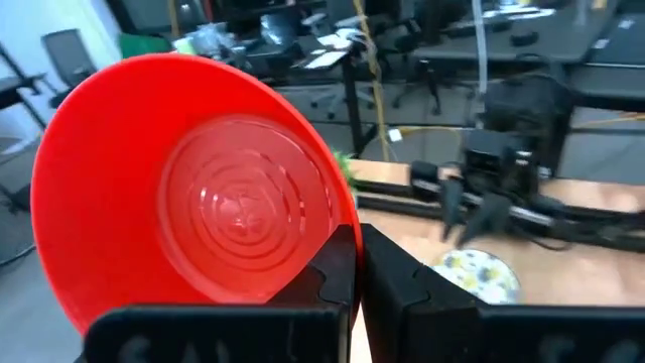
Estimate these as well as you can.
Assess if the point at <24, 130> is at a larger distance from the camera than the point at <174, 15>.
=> Nope.
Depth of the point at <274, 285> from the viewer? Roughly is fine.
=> Estimated at 15cm.
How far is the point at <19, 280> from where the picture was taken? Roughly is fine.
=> It's 195cm away.
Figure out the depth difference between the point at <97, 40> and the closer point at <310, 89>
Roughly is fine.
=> 72cm more distance.
